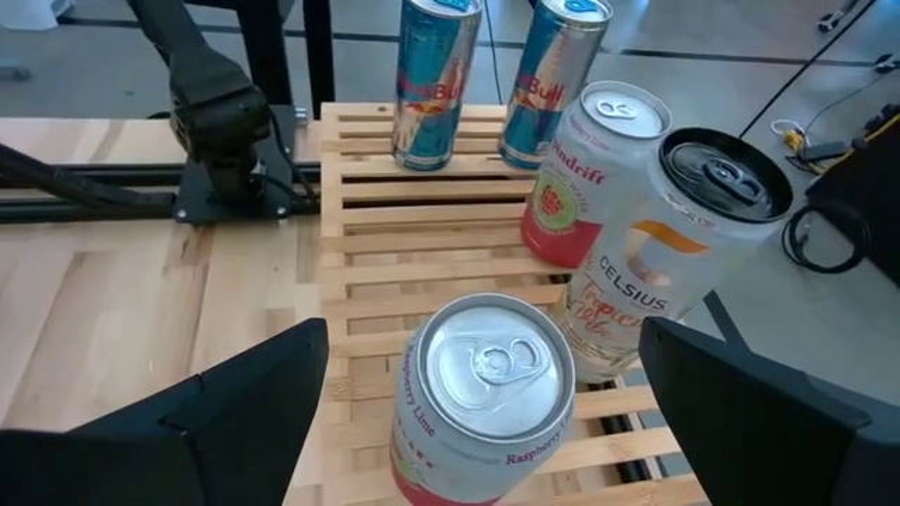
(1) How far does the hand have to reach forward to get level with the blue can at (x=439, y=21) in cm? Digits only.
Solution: 22.0
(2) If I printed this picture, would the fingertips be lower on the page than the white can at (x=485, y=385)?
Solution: no
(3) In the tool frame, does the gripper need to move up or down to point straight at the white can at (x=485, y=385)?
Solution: down
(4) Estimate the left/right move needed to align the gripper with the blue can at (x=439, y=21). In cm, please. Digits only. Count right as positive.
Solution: -1.5
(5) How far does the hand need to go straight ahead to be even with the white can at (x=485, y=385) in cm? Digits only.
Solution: 3.0
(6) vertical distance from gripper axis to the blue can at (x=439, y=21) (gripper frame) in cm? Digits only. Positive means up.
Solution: 9.2
